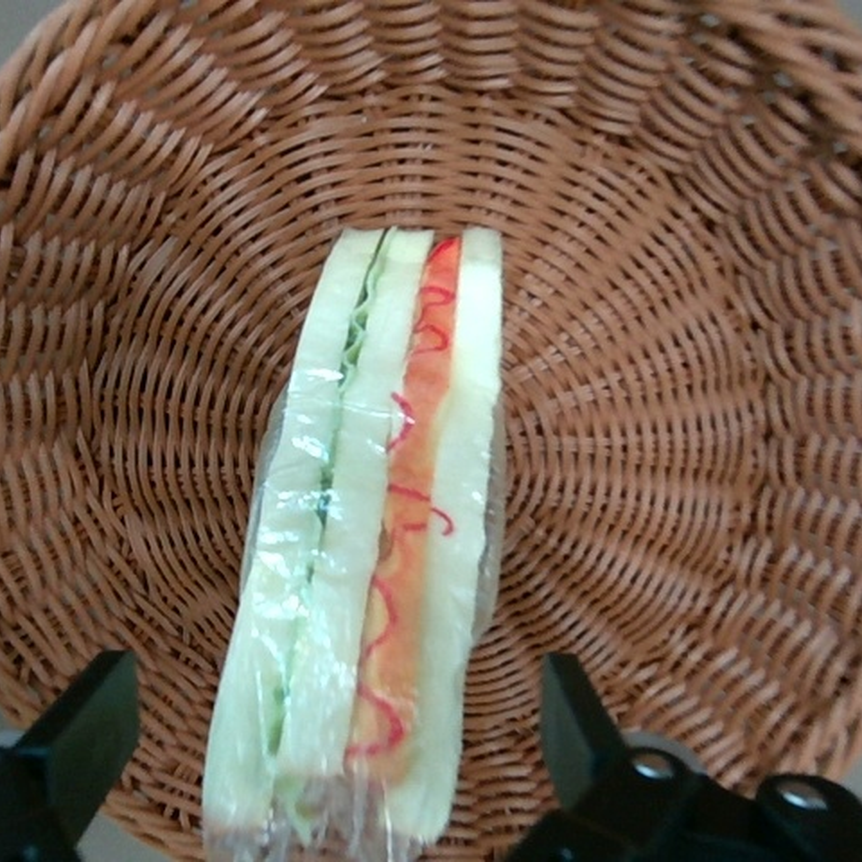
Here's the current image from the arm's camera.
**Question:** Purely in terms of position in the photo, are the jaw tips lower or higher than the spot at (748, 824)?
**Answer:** higher

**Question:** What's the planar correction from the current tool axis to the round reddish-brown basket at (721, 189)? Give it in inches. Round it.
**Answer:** right: 4, up: 5

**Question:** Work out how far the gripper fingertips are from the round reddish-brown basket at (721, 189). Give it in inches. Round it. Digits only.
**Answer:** 7

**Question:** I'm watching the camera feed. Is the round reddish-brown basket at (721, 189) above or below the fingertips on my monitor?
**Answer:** above

